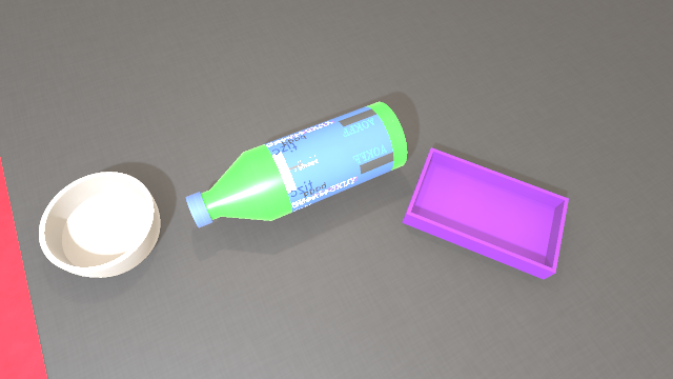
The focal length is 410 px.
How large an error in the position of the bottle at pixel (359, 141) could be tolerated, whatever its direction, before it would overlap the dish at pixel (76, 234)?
1.2 in

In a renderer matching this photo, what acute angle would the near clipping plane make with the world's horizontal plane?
27 degrees

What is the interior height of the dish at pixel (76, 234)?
0.9 in

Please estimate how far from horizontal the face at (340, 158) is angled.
35 degrees

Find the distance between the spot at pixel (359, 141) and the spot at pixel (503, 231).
6.7 in

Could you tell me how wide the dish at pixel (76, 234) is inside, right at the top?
3.4 in

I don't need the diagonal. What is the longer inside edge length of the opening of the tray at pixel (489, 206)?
5.3 in

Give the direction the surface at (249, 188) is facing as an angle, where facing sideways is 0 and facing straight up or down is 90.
52 degrees

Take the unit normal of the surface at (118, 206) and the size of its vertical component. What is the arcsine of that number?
90 degrees

